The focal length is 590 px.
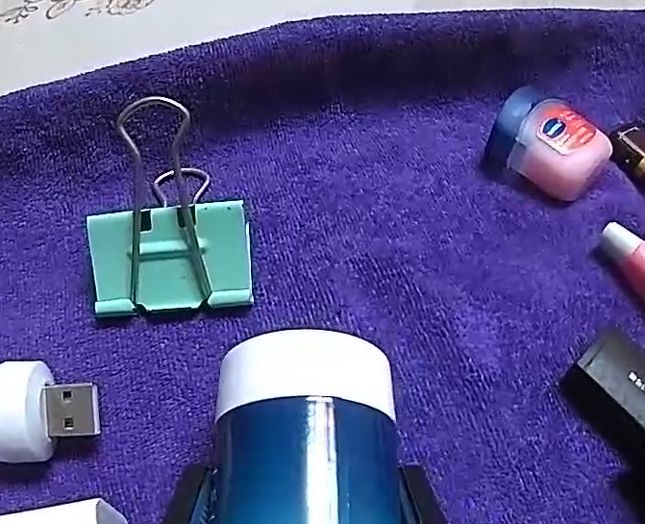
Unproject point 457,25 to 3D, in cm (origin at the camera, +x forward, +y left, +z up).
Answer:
(18.8, -4.6, 8.2)

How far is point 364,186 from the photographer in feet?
0.587

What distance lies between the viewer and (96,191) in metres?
0.173

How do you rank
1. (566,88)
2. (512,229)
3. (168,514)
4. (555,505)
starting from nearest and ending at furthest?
(168,514), (555,505), (512,229), (566,88)

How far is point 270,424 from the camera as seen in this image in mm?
97

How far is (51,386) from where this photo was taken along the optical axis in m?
0.121

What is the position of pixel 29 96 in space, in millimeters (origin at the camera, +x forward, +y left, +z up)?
(160, 88, 53)

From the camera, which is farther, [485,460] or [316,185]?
[316,185]

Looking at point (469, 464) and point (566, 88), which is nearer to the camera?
point (469, 464)

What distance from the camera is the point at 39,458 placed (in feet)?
0.377

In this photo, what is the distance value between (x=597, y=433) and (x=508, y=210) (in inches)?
2.87

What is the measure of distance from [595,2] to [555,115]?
176mm

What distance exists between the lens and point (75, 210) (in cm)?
16.8

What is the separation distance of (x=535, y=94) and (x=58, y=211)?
15.5 cm

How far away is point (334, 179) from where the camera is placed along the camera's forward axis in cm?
18.0

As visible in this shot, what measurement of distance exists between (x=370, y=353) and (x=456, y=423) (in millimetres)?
38

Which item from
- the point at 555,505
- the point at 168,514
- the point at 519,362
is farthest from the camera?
the point at 519,362

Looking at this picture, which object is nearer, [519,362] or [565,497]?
[565,497]

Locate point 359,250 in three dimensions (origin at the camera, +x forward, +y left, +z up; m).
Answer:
(0.163, -0.010, 0.003)

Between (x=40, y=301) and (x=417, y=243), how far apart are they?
0.349 ft

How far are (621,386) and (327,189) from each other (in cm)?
10.0

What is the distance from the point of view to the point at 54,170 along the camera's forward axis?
6.60 inches

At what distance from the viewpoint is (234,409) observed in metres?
0.104
